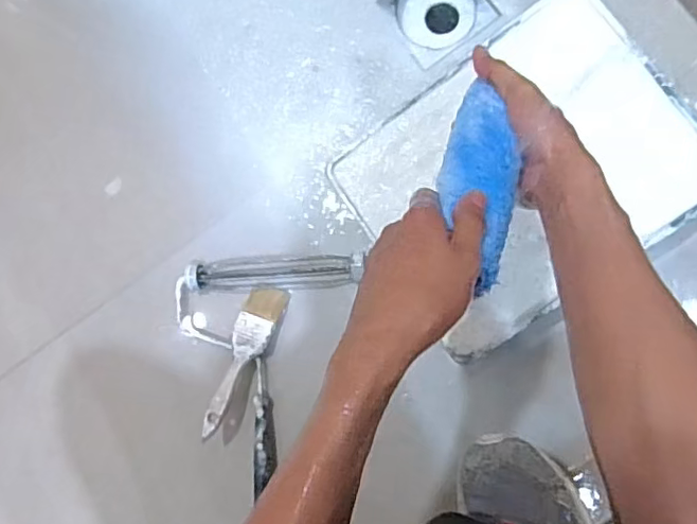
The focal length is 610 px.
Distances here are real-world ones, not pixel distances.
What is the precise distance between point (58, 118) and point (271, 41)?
32.5 centimetres

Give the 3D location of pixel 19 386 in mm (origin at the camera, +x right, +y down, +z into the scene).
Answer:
(-456, 172, 840)

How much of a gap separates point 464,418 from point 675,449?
0.418 metres

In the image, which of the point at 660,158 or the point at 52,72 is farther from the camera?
the point at 52,72

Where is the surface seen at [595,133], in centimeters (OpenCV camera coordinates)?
(28.4, -14.8, 69.6)

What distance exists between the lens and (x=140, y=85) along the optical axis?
0.843 m

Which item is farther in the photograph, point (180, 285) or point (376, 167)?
point (180, 285)

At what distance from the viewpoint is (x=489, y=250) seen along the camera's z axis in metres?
0.421

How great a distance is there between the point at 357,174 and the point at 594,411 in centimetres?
41.1

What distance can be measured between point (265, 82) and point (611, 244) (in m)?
0.541

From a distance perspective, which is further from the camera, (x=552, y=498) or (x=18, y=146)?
(x=18, y=146)

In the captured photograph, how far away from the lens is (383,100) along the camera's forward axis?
771 mm

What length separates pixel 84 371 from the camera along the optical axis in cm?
83.4

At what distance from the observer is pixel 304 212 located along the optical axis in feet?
2.645

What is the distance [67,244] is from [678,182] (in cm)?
77.8

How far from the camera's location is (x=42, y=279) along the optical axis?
850 millimetres

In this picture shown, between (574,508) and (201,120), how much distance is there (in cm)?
64.2

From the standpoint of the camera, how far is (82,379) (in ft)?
2.732

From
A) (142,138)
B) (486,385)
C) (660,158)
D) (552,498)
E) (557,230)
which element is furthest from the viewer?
(142,138)

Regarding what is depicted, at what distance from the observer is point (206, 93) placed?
0.827m

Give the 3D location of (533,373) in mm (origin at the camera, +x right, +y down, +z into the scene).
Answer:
(219, 132, 718)

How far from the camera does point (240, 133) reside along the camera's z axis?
32.30 inches

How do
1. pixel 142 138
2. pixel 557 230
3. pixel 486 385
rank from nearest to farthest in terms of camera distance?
pixel 557 230, pixel 486 385, pixel 142 138
